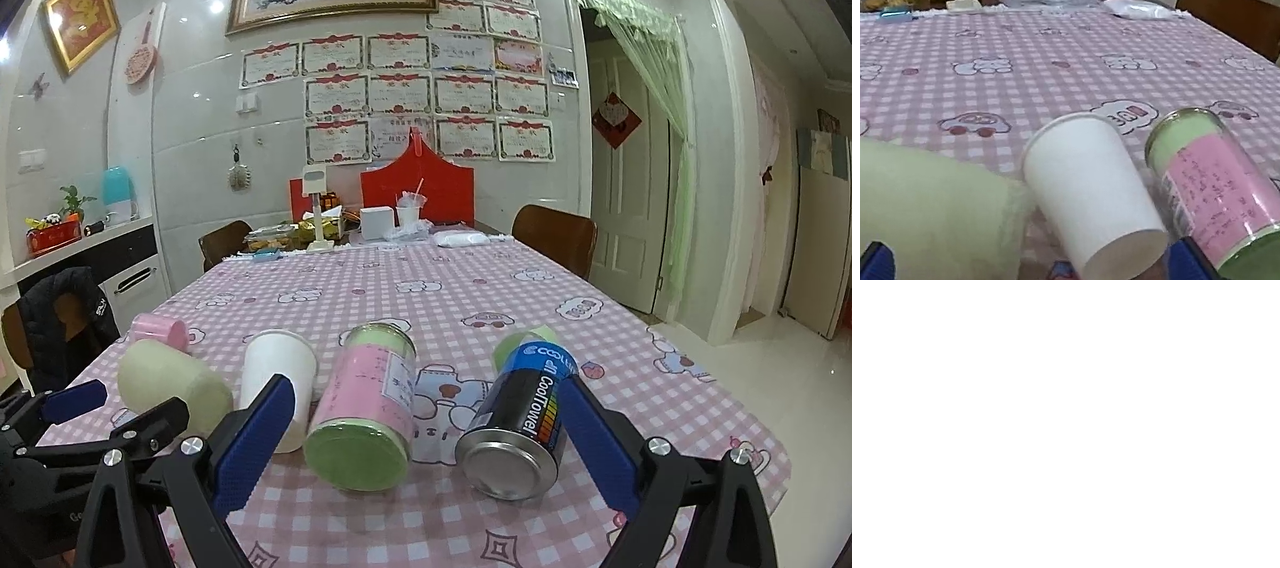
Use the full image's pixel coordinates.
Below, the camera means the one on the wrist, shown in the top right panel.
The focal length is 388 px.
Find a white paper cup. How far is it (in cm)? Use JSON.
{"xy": [1093, 198], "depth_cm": 20.0}
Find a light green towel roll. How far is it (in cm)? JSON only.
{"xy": [914, 216], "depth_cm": 16.8}
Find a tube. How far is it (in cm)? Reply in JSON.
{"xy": [1227, 198], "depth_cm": 18.5}
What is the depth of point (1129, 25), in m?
0.705
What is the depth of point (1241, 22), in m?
0.822
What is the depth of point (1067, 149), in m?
0.223
